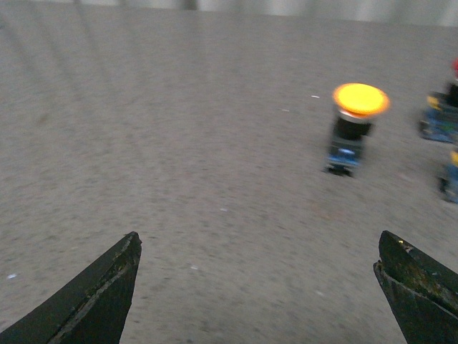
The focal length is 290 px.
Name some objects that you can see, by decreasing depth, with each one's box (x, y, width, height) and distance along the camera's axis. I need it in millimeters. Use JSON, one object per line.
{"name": "blue and black robot", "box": [419, 59, 39, 84], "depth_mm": 283}
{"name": "blue and black robot", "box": [439, 141, 19, 63], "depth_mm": 251}
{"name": "black cylinder with orange top", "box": [333, 83, 56, 57], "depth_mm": 228}
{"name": "blue and black robot", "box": [326, 83, 63, 93], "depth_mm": 226}

